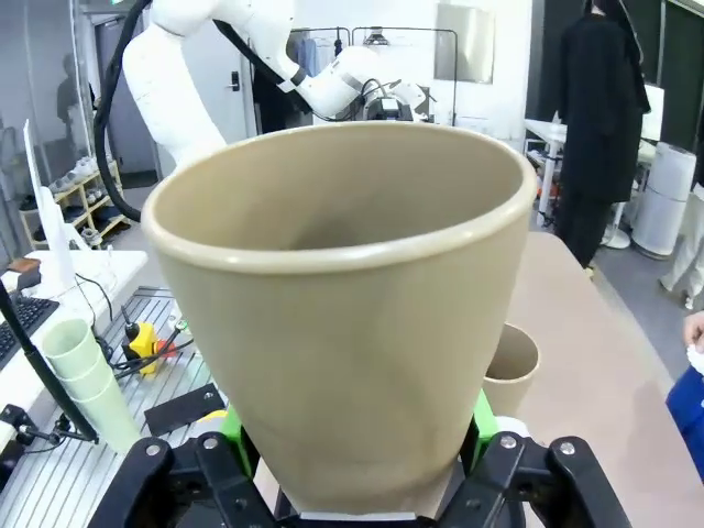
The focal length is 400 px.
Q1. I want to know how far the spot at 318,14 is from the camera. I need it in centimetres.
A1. 317.9 cm

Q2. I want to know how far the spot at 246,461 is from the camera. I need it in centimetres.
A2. 10.7 cm

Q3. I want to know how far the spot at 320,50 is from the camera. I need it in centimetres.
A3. 332.5 cm

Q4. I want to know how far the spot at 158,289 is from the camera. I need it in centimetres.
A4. 98.1 cm

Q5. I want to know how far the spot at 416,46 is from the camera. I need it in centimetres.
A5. 332.4 cm

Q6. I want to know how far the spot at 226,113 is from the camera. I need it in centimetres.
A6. 365.8 cm

